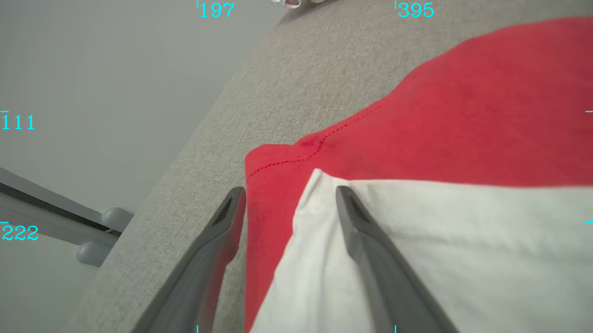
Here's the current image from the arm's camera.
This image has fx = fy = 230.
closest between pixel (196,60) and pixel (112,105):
pixel (112,105)
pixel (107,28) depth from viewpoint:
0.391 metres
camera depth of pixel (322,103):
0.163 metres
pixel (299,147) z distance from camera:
0.147 metres
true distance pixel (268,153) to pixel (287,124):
0.030 metres
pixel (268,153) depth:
0.149 metres
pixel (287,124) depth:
0.164 metres
